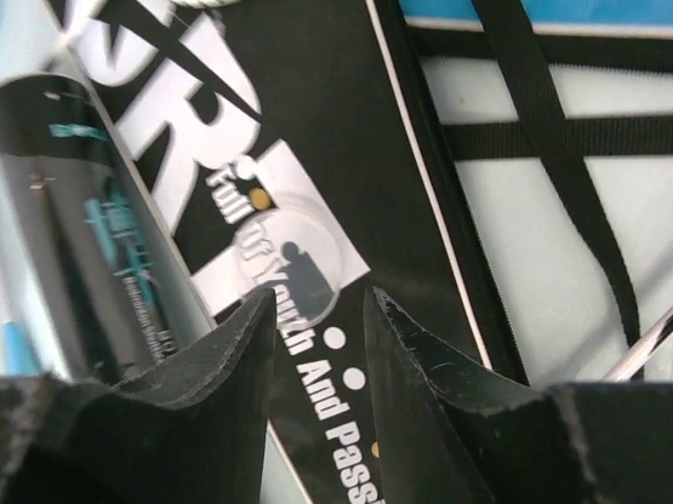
1. please estimate depth for the thin racket shaft @ column 663, row 333
Report lengths in inches.
7.5
2. Depth of the black strap @ column 536, row 135 from the viewer (inches)?
8.7
3. Check whether the surface at column 492, row 217 lies at a greater depth than the surface at column 461, row 368.
yep
4. Determine whether the surface at column 534, row 93 or the surface at column 274, row 302 is closer to the camera.
surface at column 274, row 302
5. Please tell me the depth of the surface at column 643, row 371 as seen from the camera. Report lengths in inches.
8.3
6. What distance separates the surface at column 467, row 327 from the camera (inches)?
9.1
7. How far is the surface at column 220, row 394 from me, looking through this camera (inches)?
2.9
8. What's the as-the-crow-flies distance from the surface at column 492, row 217 to the thin racket shaft @ column 663, row 333 (inches)?
3.3
